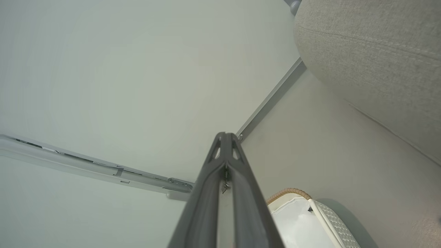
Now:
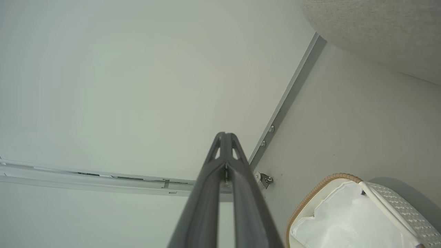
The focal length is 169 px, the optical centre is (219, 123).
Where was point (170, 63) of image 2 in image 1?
[155, 47]
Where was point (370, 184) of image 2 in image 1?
[317, 203]
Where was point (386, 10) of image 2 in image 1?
[364, 54]
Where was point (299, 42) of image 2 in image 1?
[282, 64]
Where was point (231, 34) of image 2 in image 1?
[224, 37]
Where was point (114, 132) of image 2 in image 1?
[73, 104]
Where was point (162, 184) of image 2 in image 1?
[115, 171]
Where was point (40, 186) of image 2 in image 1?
out of view
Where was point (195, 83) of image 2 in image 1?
[177, 74]
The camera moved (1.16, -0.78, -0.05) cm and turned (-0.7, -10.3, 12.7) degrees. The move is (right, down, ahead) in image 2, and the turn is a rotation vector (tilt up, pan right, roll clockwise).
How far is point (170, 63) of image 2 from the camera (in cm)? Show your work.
Same point in image 1: (155, 47)
Lens distortion: small
With the camera's turn undone = (155, 47) rotated by (0.7, 10.3, -12.7) degrees = (173, 61)
Disparity in x = 173 - 170 = 3 px, too small to triangulate
Depth: about 59.7 cm
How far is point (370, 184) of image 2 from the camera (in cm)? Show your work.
Same point in image 1: (317, 203)
Lens distortion: too large to triangulate
Depth: about 31.1 cm
